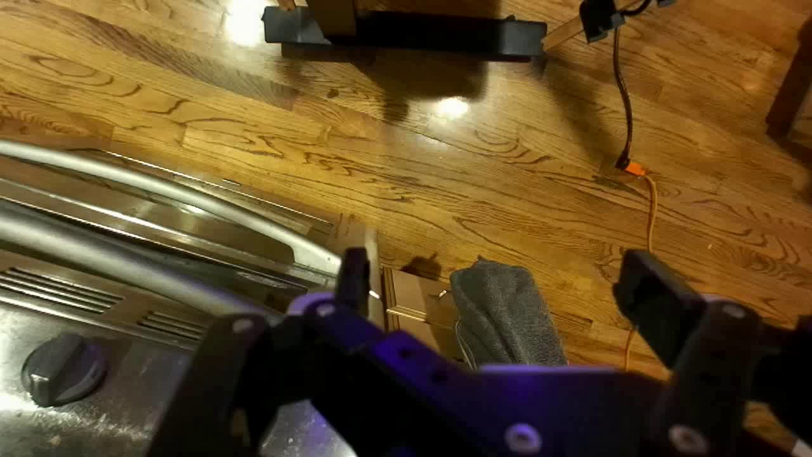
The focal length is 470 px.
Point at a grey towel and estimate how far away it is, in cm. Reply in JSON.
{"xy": [505, 329], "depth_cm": 65.9}
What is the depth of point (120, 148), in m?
1.179
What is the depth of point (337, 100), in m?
1.198
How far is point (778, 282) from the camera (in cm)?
138.4
